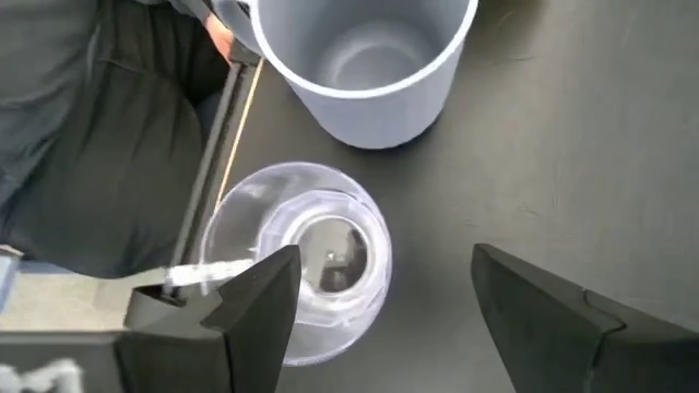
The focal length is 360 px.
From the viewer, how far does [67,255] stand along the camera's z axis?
493mm

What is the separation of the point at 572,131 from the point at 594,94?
2.5cm

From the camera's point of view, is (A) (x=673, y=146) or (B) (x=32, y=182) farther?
(B) (x=32, y=182)

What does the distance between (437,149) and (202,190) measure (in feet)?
0.518

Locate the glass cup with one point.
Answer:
(336, 257)

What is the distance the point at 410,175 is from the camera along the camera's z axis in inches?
8.43

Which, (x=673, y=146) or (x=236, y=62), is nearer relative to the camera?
(x=673, y=146)

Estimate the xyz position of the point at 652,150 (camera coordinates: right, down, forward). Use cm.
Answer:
(16.3, -2.6, 19.0)

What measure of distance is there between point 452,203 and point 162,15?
0.509m

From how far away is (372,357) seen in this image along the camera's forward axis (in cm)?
20.1

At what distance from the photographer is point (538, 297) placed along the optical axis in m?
0.074

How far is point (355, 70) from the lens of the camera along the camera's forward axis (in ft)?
0.751

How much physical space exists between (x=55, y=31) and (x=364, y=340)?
0.476 m

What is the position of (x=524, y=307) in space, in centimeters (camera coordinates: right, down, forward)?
(3.9, 2.4, 7.9)

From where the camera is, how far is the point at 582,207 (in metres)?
0.193

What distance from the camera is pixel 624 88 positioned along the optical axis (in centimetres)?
19.7

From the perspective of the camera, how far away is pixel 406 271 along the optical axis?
0.206 meters

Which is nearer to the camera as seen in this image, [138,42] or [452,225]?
[452,225]
